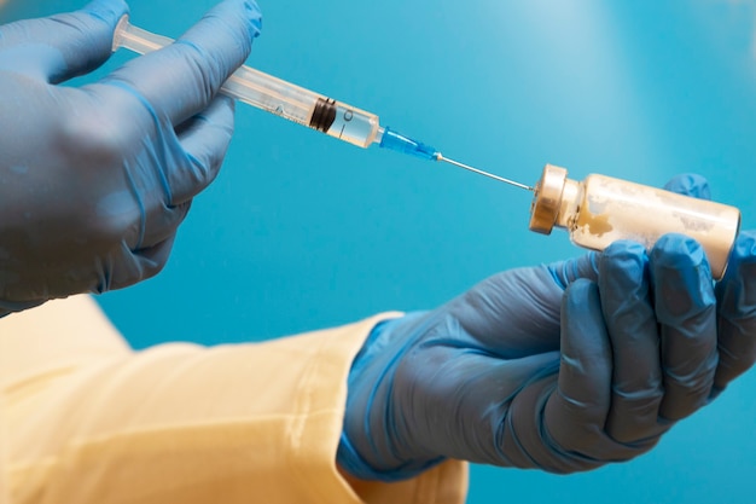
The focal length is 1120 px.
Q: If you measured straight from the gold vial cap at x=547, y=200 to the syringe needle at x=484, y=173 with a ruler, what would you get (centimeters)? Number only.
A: 3
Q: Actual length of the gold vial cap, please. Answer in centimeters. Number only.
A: 2
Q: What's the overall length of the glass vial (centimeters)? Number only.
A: 6
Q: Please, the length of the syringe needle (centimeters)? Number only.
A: 3
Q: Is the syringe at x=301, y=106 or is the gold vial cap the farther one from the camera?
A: syringe
